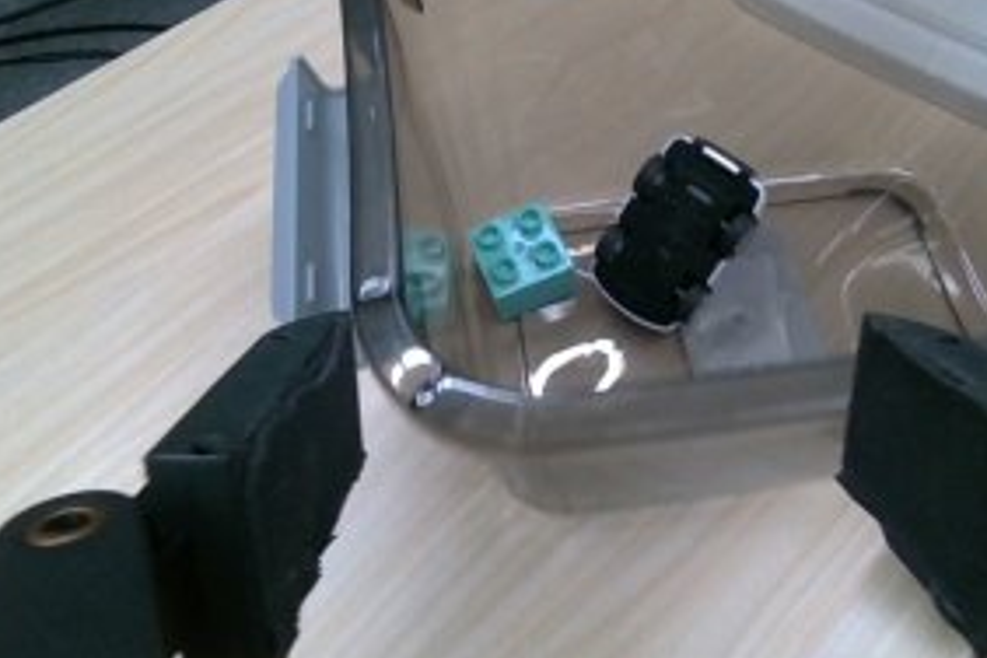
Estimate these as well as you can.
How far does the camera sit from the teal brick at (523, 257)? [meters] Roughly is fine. 0.28 m
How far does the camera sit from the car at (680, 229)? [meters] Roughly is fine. 0.27 m
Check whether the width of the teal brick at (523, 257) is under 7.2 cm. yes
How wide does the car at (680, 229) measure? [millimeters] 41 mm
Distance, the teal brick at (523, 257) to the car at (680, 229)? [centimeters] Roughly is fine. 6 cm
